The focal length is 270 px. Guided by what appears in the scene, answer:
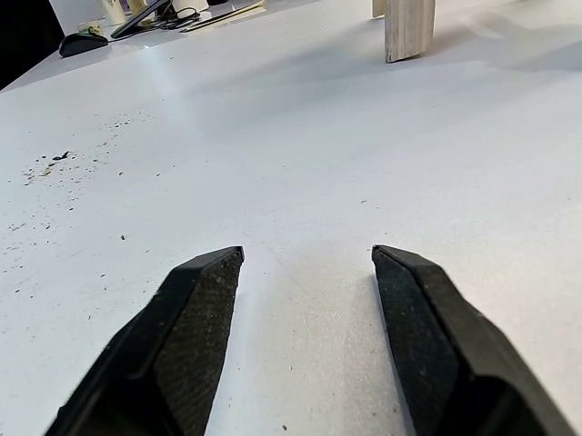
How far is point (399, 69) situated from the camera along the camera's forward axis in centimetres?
24.3

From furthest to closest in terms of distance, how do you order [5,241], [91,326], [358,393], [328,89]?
1. [328,89]
2. [5,241]
3. [91,326]
4. [358,393]

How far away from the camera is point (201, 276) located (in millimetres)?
71

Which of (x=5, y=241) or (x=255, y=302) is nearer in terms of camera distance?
(x=255, y=302)

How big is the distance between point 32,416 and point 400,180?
0.578ft

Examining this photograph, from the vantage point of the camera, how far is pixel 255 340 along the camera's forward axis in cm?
9.6

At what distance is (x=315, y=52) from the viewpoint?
1.043 feet

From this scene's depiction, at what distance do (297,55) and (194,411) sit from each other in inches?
13.97

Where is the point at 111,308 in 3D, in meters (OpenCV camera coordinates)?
(-0.079, 0.031, 0.116)

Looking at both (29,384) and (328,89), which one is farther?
(328,89)

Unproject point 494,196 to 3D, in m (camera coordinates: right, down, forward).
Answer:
(0.089, -0.017, 0.126)

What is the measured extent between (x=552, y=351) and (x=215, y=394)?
10.0 centimetres

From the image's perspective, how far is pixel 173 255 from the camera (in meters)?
0.13

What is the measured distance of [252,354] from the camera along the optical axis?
0.303ft

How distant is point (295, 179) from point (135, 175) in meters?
0.12

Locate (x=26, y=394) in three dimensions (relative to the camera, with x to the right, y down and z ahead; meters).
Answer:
(-0.096, 0.056, 0.095)

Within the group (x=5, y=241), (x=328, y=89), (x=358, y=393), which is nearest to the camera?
(x=358, y=393)

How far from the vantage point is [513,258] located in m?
0.10

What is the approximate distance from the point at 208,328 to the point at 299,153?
0.430ft

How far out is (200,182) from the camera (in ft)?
0.57

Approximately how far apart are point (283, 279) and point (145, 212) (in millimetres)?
101

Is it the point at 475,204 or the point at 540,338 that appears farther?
the point at 475,204

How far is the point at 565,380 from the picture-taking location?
0.244 feet
